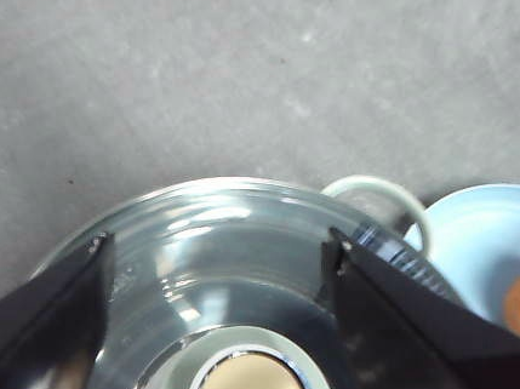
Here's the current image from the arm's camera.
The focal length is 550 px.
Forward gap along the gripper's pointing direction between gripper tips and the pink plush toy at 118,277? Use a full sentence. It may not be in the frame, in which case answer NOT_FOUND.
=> NOT_FOUND
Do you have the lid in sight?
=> yep
